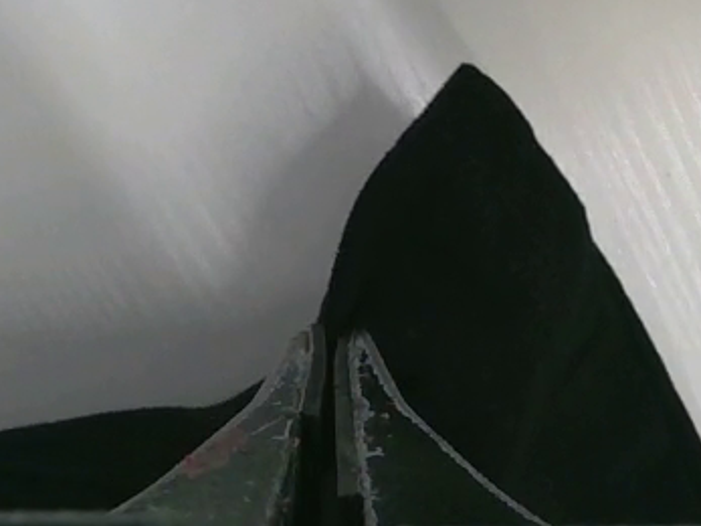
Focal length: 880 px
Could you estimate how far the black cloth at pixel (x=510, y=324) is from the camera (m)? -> It's about 0.195m away.
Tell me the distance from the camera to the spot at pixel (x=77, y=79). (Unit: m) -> About 0.179m.
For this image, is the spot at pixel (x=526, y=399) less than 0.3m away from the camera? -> Yes
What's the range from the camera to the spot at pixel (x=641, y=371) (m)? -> The depth is 0.205m.
